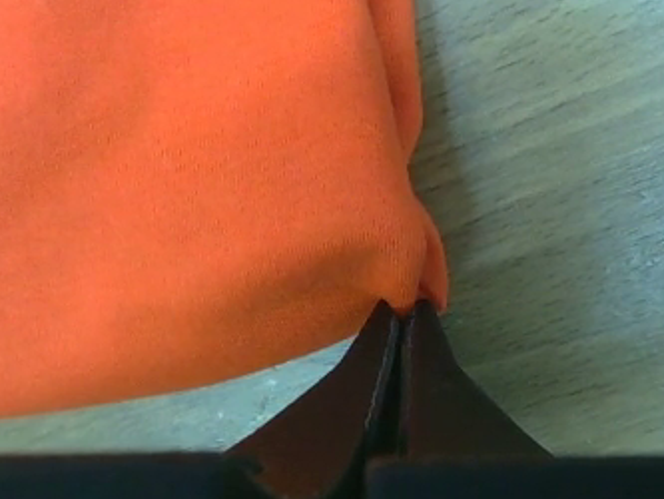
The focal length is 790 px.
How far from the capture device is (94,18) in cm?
14.2

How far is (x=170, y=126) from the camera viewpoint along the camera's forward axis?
14.4cm

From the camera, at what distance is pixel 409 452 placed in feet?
0.270

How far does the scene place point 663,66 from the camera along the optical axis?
0.128 metres

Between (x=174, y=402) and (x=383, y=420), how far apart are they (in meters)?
0.086

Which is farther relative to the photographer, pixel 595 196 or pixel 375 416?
pixel 595 196

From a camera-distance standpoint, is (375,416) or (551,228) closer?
(375,416)

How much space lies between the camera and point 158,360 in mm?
155

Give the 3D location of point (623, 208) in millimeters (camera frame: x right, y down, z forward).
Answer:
(53, -7, 136)

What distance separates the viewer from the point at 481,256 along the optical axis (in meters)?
0.146

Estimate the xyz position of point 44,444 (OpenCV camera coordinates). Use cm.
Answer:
(-6.3, 4.3, 18.4)

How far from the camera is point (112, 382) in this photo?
15.9cm

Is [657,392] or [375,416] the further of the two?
[657,392]

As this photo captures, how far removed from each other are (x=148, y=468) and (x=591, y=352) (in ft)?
0.405

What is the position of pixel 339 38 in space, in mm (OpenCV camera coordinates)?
(2, -36, 133)

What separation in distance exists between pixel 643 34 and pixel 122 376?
0.380 ft

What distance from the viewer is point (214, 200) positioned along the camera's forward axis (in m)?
0.143

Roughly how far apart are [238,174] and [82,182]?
0.101ft

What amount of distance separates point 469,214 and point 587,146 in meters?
0.025

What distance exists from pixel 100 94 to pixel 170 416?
6.9 cm

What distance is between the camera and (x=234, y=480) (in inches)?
1.62
